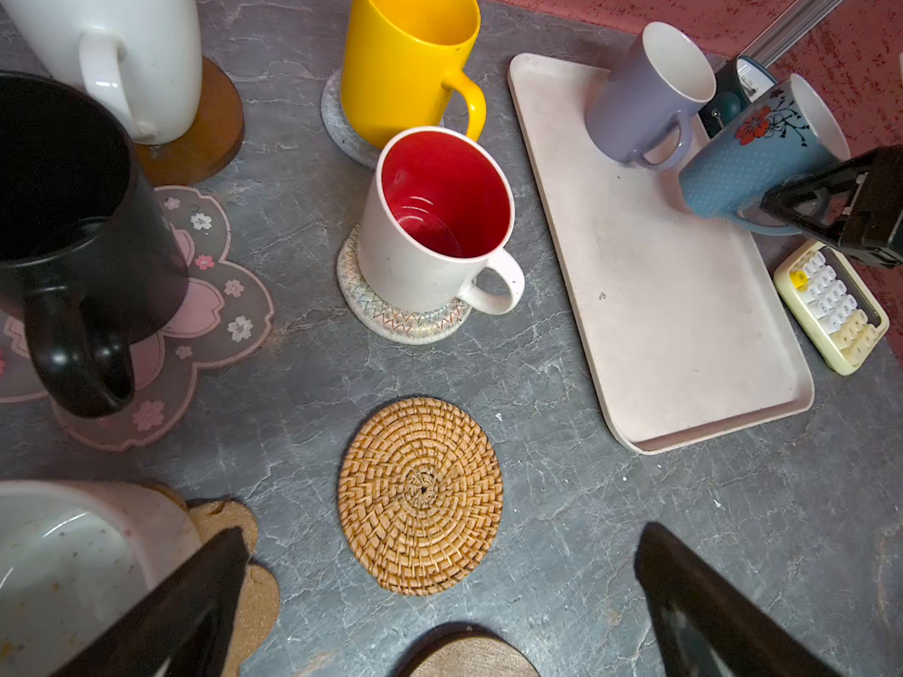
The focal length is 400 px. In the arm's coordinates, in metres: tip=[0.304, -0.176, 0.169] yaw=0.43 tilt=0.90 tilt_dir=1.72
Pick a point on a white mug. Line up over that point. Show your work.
White mug: at (439, 213)
Where the gripper would land: (349, 519)
Offset right in the image ≈ 0.048 m
Offset up in the image ≈ 0.194 m
Image right, in the arm's axes = (cos(yaw), sin(yaw)) = (cos(0.43), sin(0.43)) = (0.909, 0.417)
Image up, in the arm's axes = (-sin(yaw), cos(yaw)) = (-0.417, 0.909)
Move = offset right × image right + offset up × image up = 0.048 × (0.909, 0.417) + 0.194 × (-0.417, 0.909) = (-0.037, 0.196) m
Goal = tip + move = (0.304, -0.176) + (-0.037, 0.196) = (0.267, 0.020) m
Distance to move = √((-0.037)² + 0.196²) = 0.199 m
Lined up before the move (within 0.02 m)? 0.199 ≥ 0.02, so no
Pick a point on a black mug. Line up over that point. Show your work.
Black mug: at (18, 201)
Where the gripper would land: (349, 519)
Offset right in the image ≈ -0.176 m
Offset up in the image ≈ 0.139 m
Image right, in the arm's axes = (cos(yaw), sin(yaw)) = (cos(0.43), sin(0.43)) = (0.909, 0.417)
Image up, in the arm's axes = (-sin(yaw), cos(yaw)) = (-0.417, 0.909)
Move = offset right × image right + offset up × image up = -0.176 × (0.909, 0.417) + 0.139 × (-0.417, 0.909) = (-0.218, 0.053) m
Goal = tip + move = (0.304, -0.176) + (-0.218, 0.053) = (0.086, -0.123) m
Distance to move = √((-0.218)² + 0.053²) = 0.224 m
Lined up before the move (within 0.02 m)? 0.224 ≥ 0.02, so no
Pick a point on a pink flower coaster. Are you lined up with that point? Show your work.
Pink flower coaster: at (219, 327)
Where the gripper would land: (349, 519)
Offset right in the image ≈ -0.086 m
Offset up in the image ≈ 0.102 m
Image right, in the arm's axes = (cos(yaw), sin(yaw)) = (cos(0.43), sin(0.43)) = (0.909, 0.417)
Image up, in the arm's axes = (-sin(yaw), cos(yaw)) = (-0.417, 0.909)
Move = offset right × image right + offset up × image up = -0.086 × (0.909, 0.417) + 0.102 × (-0.417, 0.909) = (-0.121, 0.057) m
Goal = tip + move = (0.304, -0.176) + (-0.121, 0.057) = (0.183, -0.119) m
Distance to move = √((-0.121)² + 0.057²) = 0.134 m
Lined up (within 0.02 m)? 0.134 ≥ 0.02, so no
